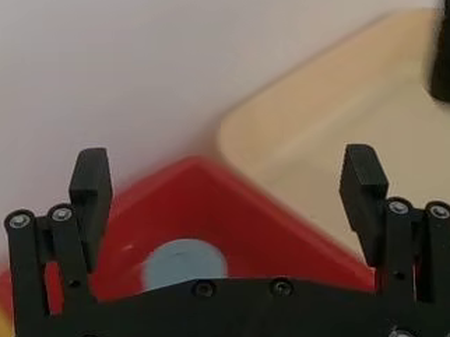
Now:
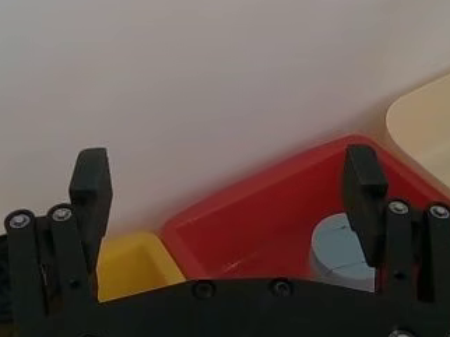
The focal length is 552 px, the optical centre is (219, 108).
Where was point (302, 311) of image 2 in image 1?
on the gripper
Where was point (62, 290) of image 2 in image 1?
on the gripper
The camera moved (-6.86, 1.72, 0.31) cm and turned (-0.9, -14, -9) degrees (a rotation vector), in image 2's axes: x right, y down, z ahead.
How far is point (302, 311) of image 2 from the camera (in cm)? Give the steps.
In image 1: it moves with the camera, so can't triangulate
Depth ≈ 11.1 cm
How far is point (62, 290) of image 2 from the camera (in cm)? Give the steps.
In image 1: it moves with the camera, so can't triangulate
Depth ≈ 13.3 cm
